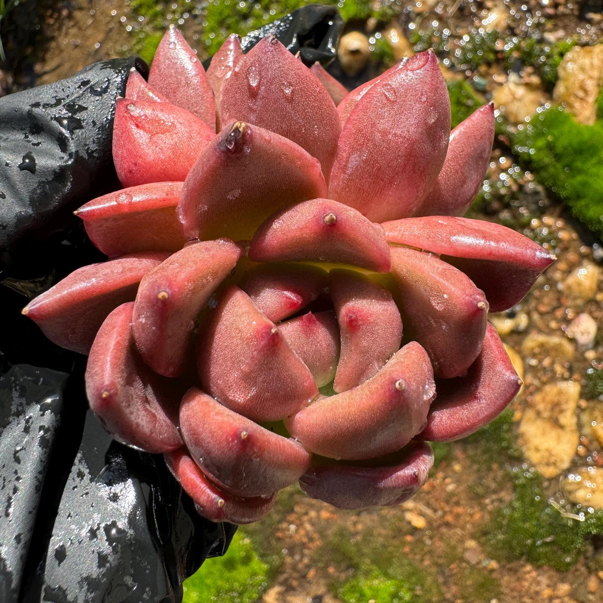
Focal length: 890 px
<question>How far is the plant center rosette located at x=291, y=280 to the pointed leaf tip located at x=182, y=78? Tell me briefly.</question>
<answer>approx 4.6 cm</answer>
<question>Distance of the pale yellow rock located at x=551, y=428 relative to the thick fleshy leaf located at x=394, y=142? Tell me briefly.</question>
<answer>Around 17.6 cm.</answer>
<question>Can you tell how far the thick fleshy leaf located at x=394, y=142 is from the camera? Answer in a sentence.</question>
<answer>Its depth is about 15.0 cm.</answer>
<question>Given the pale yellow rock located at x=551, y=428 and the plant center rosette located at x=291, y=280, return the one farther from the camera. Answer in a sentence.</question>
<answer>The pale yellow rock is the farther one.</answer>
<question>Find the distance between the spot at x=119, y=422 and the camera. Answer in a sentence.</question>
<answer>It's about 14.2 cm away.</answer>
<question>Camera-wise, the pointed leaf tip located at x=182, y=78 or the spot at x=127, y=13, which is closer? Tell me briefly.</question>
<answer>Closer: the pointed leaf tip located at x=182, y=78</answer>
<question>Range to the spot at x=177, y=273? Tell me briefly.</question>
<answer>Somewhere near 14.0 cm.</answer>
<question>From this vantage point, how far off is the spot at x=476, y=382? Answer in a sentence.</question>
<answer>The camera is 15.3 cm from the spot at x=476, y=382.</answer>
